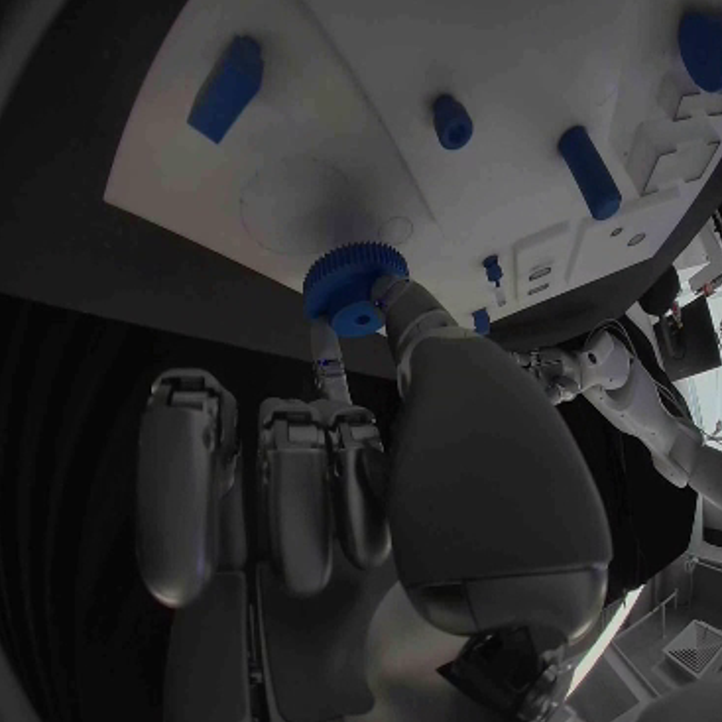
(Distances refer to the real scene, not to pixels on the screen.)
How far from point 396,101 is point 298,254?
0.336ft

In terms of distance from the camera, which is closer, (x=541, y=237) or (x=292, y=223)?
(x=292, y=223)

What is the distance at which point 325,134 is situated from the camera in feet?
0.321

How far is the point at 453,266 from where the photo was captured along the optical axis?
8.15 inches

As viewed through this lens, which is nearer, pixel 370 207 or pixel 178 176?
pixel 178 176

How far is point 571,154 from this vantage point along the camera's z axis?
8.3 cm

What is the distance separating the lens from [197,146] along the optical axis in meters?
0.086

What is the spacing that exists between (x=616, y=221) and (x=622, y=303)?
0.414m

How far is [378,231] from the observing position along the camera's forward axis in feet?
0.520

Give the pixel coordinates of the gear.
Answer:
[355,278]

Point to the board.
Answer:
(516,2)

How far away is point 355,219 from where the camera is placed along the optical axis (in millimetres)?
146

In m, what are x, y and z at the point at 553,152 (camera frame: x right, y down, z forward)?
(0.093, -0.086, 0.094)

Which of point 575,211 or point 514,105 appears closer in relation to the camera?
point 514,105

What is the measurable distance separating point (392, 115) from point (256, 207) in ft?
0.256

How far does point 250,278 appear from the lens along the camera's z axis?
179 millimetres

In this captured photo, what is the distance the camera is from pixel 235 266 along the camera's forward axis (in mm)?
164

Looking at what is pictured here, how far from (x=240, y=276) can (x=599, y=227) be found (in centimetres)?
28.9

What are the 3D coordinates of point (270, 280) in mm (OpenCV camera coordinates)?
(-67, -47, 186)
